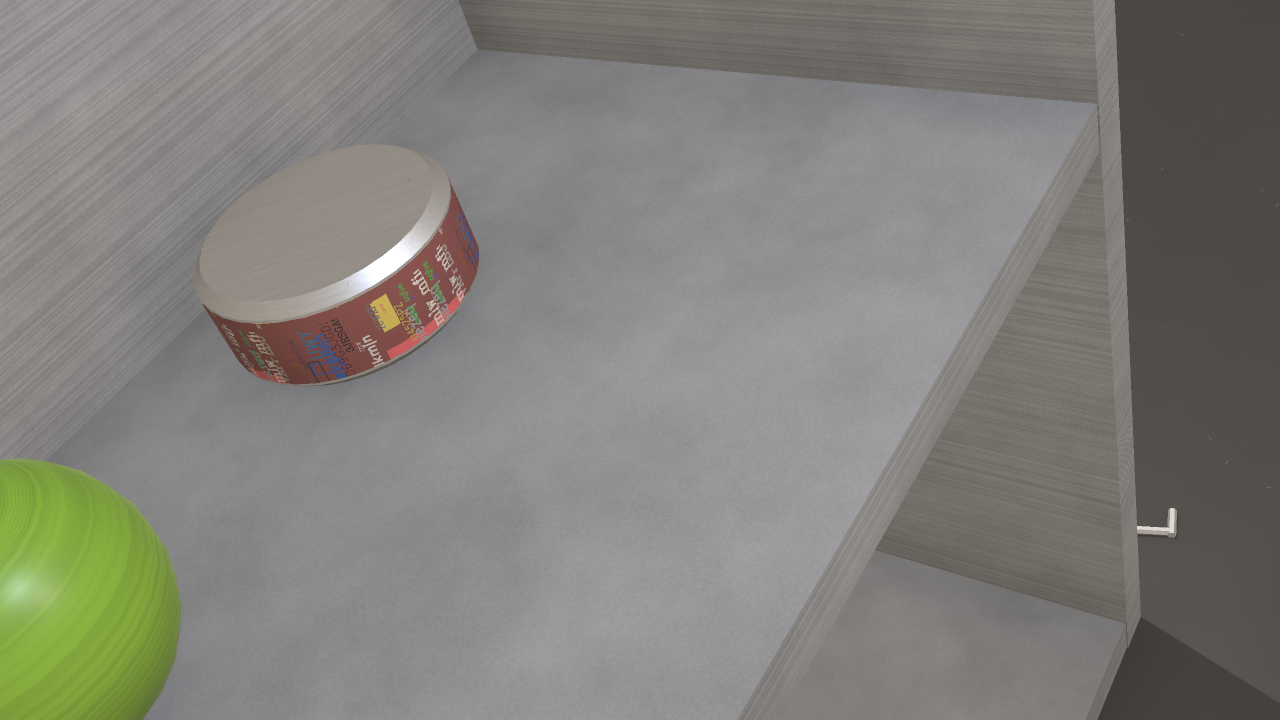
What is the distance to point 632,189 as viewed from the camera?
1.468ft

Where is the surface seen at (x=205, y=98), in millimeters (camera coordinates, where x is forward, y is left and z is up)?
(448, 144, 87)

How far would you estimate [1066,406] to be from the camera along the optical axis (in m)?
0.51

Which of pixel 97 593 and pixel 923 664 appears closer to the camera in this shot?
pixel 97 593

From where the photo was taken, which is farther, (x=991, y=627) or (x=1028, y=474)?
(x=991, y=627)

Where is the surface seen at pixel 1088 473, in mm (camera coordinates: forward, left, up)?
(533, -176, -45)

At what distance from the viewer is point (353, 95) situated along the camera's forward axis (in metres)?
0.50

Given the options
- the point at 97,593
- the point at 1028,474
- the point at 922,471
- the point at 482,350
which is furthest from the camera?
the point at 922,471

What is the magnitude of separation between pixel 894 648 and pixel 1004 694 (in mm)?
53

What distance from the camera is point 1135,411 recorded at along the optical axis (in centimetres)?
69.5

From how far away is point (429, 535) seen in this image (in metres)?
0.36

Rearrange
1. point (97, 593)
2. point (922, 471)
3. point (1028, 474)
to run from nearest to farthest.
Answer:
point (97, 593)
point (1028, 474)
point (922, 471)

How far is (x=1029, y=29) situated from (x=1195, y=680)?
0.32m

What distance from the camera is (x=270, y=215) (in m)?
0.43

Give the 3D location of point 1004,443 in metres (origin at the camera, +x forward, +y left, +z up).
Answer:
(0.547, -0.147, -0.034)

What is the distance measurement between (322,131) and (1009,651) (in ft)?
1.19

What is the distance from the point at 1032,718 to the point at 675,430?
0.952ft

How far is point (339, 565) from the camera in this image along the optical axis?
0.36 m

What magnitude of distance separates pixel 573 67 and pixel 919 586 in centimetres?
29.0

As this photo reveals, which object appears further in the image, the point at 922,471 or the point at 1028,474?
the point at 922,471

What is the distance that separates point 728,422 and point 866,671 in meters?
0.29

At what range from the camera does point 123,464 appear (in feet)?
1.35

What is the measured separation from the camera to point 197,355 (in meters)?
0.45
